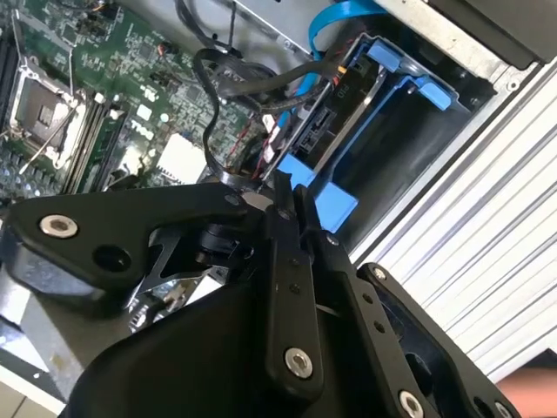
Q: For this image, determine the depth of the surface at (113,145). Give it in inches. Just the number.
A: 14.5
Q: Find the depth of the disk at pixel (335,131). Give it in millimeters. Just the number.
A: 193
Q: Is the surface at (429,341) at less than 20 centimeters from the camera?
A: yes
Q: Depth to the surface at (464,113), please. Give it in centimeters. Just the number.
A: 17.5
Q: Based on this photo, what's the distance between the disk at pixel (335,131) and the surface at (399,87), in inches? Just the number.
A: 1.9
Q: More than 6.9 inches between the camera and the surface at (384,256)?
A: yes
